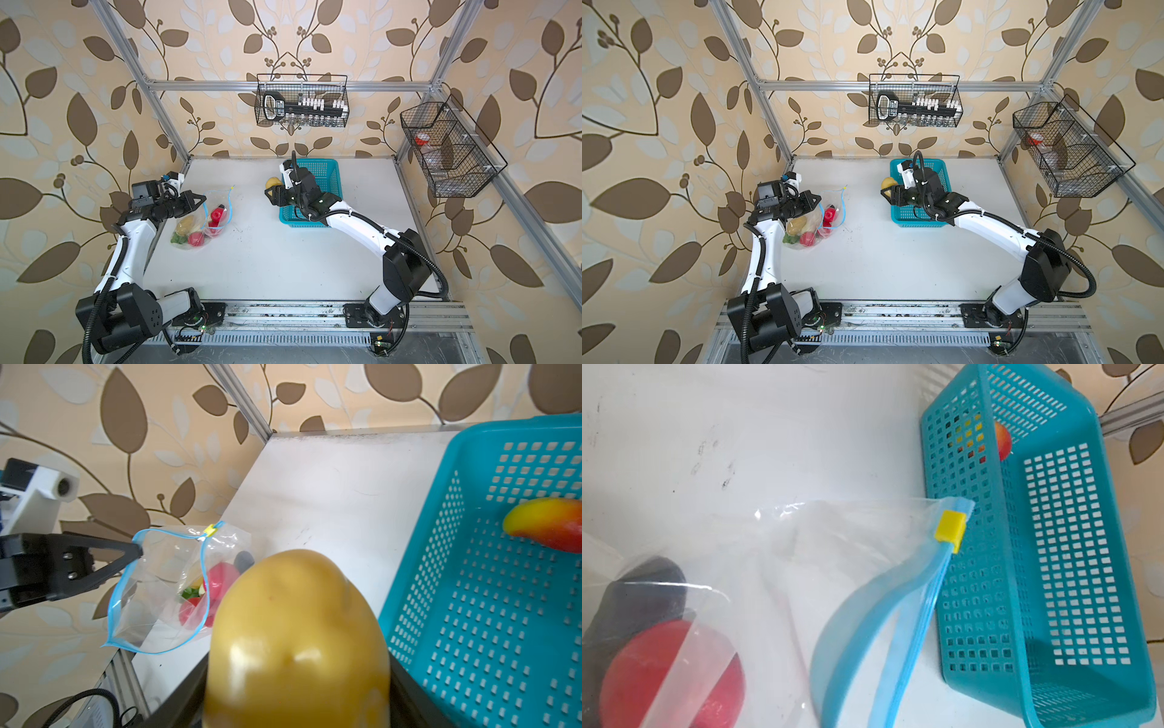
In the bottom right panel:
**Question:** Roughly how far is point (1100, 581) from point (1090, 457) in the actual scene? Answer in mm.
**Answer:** ~143mm

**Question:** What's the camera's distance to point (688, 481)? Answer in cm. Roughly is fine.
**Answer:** ~30cm

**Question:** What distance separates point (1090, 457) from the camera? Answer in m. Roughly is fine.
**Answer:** ~0.58m

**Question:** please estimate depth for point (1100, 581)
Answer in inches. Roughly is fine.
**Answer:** ~22in

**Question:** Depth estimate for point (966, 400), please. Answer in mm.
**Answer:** ~431mm

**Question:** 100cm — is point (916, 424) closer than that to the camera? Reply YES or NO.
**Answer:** YES

